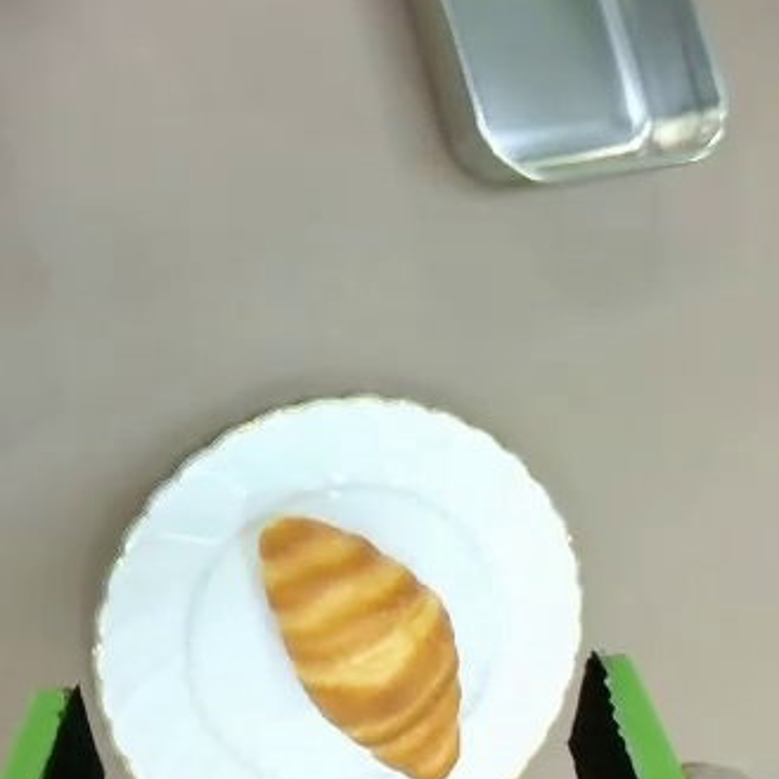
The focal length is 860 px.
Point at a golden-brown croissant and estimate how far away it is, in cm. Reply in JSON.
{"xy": [363, 645], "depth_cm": 33.8}
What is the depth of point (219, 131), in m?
0.34
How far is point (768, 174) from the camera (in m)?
0.39
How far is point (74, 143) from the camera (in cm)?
33.4
